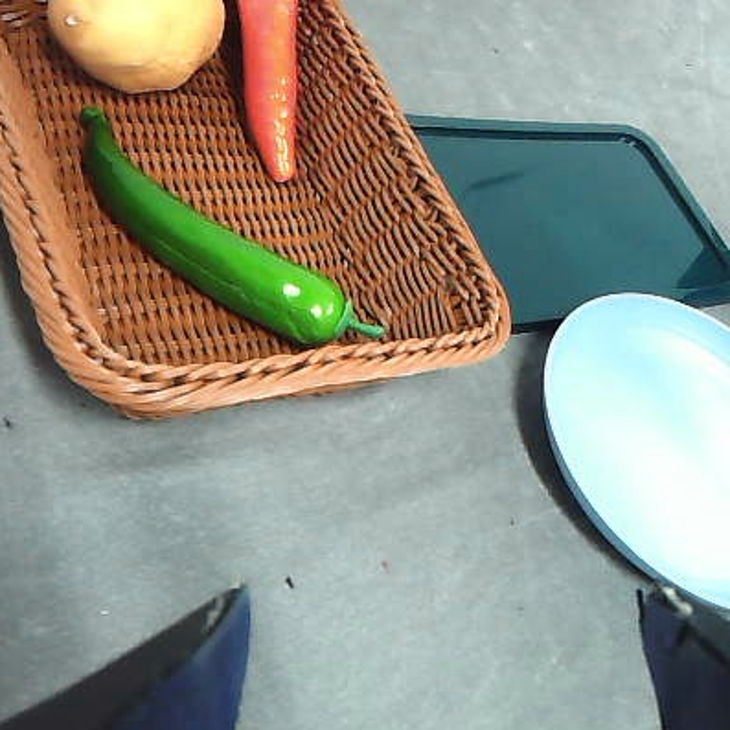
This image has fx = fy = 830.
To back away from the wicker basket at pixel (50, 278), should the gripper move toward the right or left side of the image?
right
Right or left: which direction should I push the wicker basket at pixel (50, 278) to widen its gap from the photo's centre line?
left
